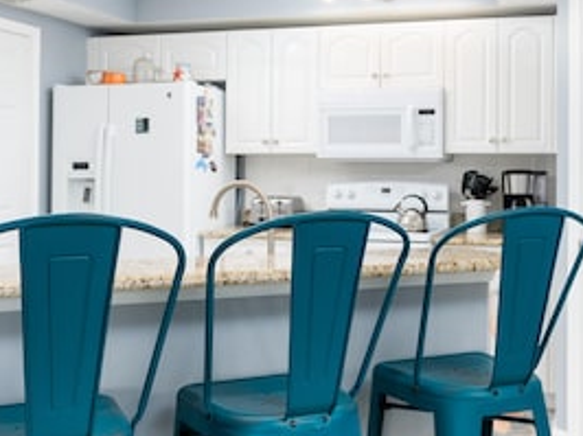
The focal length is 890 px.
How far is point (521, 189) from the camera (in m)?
5.02
